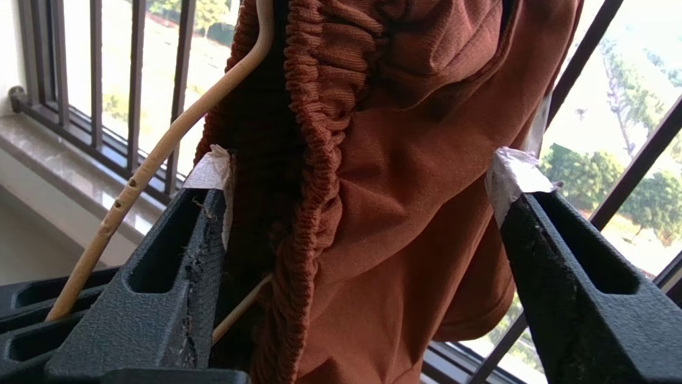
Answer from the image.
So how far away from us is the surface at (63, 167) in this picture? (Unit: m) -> 1.017 m
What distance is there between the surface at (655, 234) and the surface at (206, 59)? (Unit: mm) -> 750 mm
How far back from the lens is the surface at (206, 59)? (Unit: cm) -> 78.4 cm
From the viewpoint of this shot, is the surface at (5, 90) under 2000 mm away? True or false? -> true
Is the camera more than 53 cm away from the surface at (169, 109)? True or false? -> true
